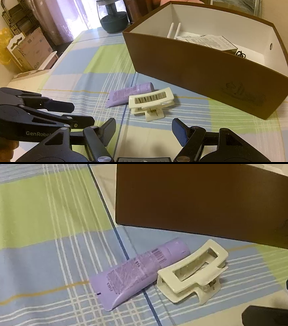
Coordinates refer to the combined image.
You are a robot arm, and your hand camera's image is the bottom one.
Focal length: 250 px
Give an estimate of the overall length of the purple tube at pixel (137, 273). [cm] Just the number. 11.0
What's the distance from my viewpoint to the brown box at pixel (229, 196)? [cm] Just the number. 25.7
Grasp planning: width of the purple tube at pixel (137, 273)? [cm] Just the number. 3.5
I want to know how far the purple tube at pixel (137, 273) is from the camera. [cm] Just the number. 25.9
